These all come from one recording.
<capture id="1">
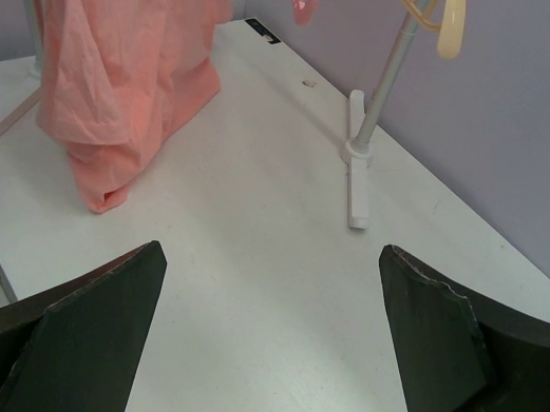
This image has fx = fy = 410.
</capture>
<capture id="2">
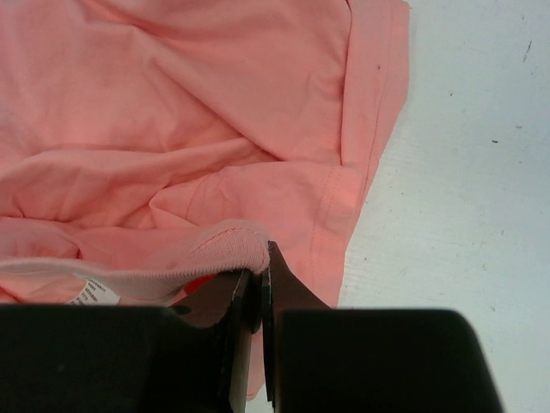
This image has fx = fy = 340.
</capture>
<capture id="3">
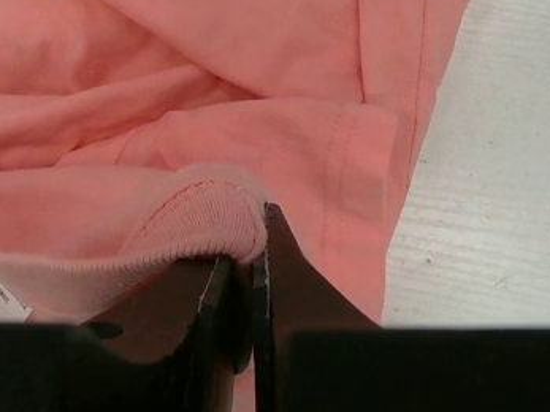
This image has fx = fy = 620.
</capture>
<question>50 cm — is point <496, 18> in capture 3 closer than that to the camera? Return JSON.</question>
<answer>{"estimate": true}</answer>
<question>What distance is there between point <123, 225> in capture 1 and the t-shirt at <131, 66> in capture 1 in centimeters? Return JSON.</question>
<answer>{"estimate_cm": 21.5}</answer>
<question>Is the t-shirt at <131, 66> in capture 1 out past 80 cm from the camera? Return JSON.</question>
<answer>{"estimate": false}</answer>
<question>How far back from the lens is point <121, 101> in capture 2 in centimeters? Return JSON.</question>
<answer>{"estimate_cm": 22.0}</answer>
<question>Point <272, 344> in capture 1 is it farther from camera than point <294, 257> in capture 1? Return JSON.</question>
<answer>{"estimate": false}</answer>
